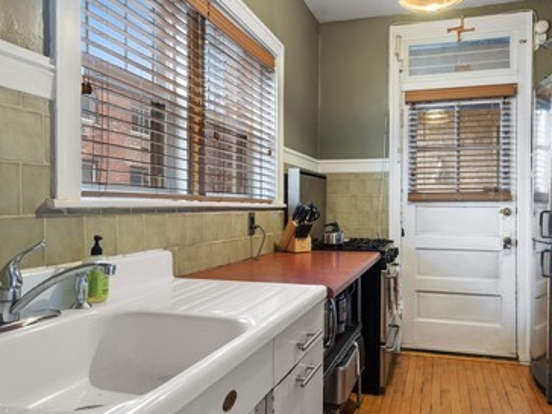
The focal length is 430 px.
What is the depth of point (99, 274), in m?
1.11
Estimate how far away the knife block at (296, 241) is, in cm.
279.7
